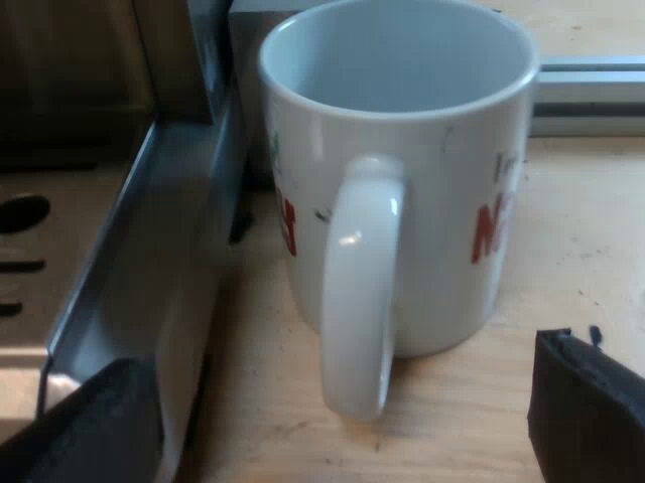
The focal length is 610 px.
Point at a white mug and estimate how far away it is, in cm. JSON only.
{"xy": [404, 182], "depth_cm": 16.2}
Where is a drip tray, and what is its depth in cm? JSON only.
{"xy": [62, 237], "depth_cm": 18.0}
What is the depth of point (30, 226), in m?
0.189
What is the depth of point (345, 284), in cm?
14.3
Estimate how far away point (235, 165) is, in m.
0.246
